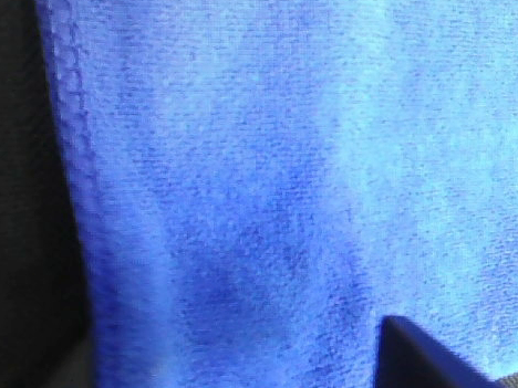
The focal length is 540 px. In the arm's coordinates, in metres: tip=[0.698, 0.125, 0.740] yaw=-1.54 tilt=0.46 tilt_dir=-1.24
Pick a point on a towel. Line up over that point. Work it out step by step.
Towel: pixel (308, 157)
Spot straight below the gripper: (235, 359)
Offset right in the picture ~ 0.018 m
Offset up in the picture ~ 0.043 m
Picture right, in the arm's axes = (cos(yaw), sin(yaw)) = (cos(-1.54), sin(-1.54)) = (0.031, -1.000)
Picture up, in the arm's axes = (-sin(yaw), cos(yaw)) = (1.000, 0.031)
Move = offset right * picture right + offset up * picture up = 0.018 * (0.031, -1.000) + 0.043 * (1.000, 0.031) = (0.044, -0.017) m
New position = tip + move = (0.698, 0.125) + (0.044, -0.017) = (0.742, 0.108) m
Distance to move = sqrt(0.044**2 + (-0.017)**2) = 0.047 m
Lined up before moving (within 0.02 m)? 0.047 >= 0.02, so no
